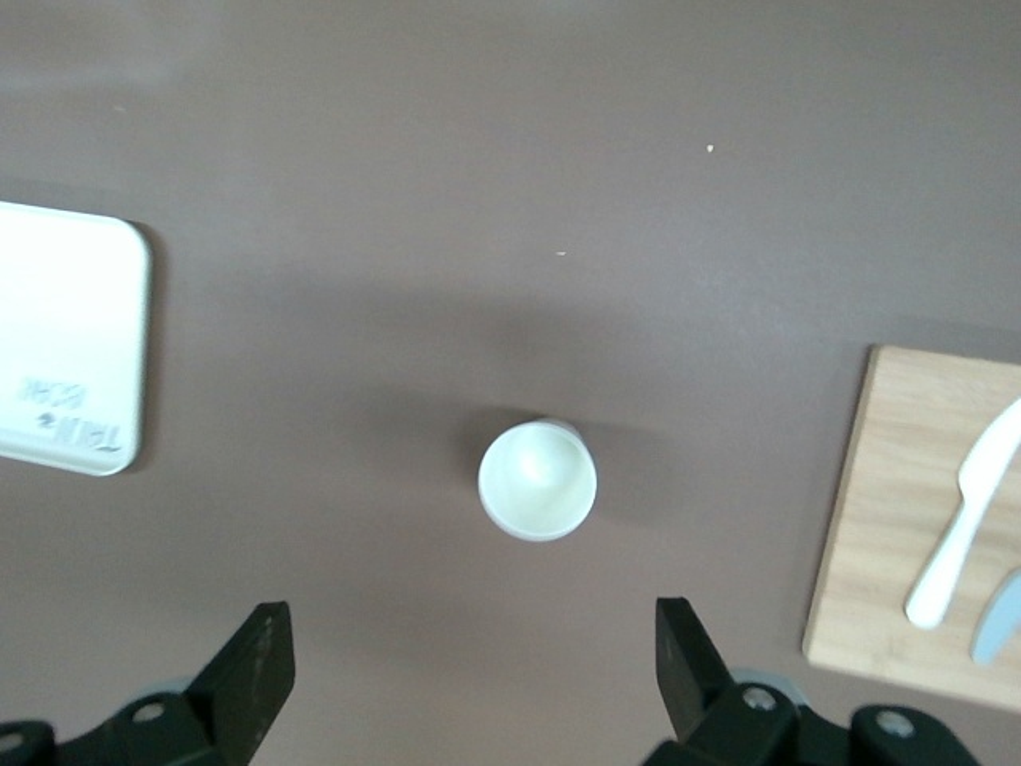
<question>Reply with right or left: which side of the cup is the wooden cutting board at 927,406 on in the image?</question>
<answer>right</answer>
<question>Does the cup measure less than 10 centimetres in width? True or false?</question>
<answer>true</answer>
